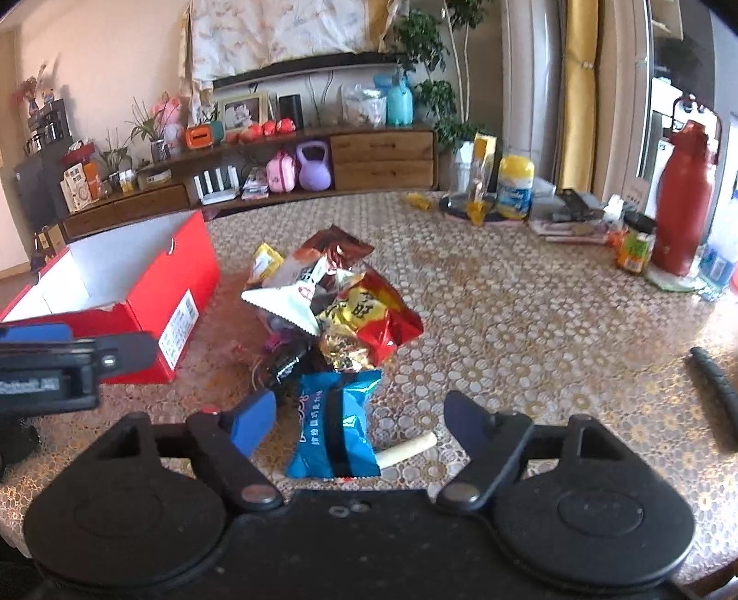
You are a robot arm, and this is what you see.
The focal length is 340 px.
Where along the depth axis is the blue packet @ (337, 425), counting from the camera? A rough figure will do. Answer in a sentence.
Measured from the camera, the blue packet @ (337, 425) is 22 centimetres away.
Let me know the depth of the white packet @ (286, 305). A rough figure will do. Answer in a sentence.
In camera coordinates, the white packet @ (286, 305) has a depth of 28 centimetres.
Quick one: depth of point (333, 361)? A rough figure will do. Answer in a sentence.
The image puts point (333, 361) at a depth of 28 centimetres.
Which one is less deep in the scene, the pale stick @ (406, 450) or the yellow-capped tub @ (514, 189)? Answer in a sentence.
When the pale stick @ (406, 450) and the yellow-capped tub @ (514, 189) are compared by distance to the camera, the closer is the pale stick.
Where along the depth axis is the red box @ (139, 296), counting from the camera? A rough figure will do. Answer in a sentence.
Looking through the camera, the red box @ (139, 296) is about 27 centimetres away.
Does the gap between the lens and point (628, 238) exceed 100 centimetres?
No
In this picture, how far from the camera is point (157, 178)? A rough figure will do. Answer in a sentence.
Point (157, 178) is at a depth of 166 centimetres.
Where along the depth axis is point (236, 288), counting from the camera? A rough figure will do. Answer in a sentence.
Relative to the camera, point (236, 288) sits at a depth of 44 centimetres.
